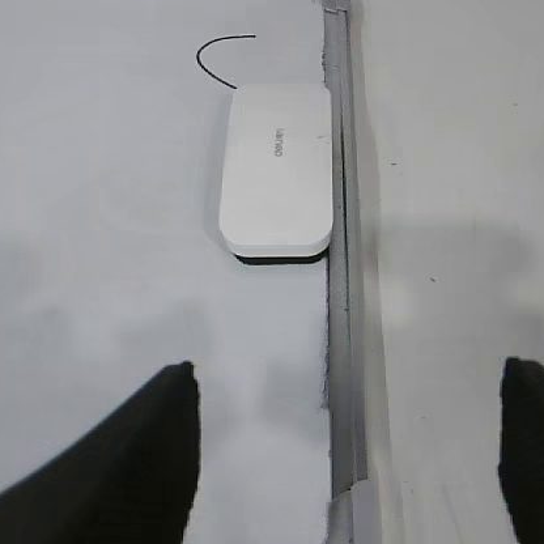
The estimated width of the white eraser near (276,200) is 2.3 in.
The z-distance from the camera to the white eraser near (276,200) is 13.6 in.
